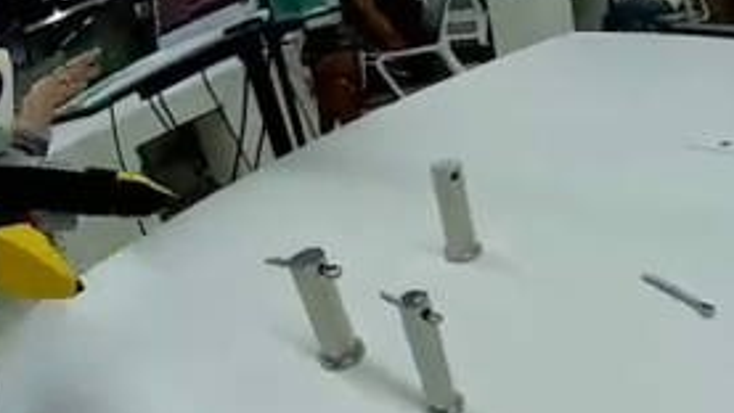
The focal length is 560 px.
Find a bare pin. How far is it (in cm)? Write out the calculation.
Pixel: (457, 210)
Edges: (447, 159), (464, 261)
Apparent size = sqrt((464 - 447)**2 + (261 - 159)**2) = 103 px
True size ~ 6.9 cm
Depth = focal length * true size / apparent size = 560 * 6.9 / 103 = 37.5 cm
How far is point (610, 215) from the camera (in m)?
0.39
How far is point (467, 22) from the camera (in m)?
3.48
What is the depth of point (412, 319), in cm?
22.9
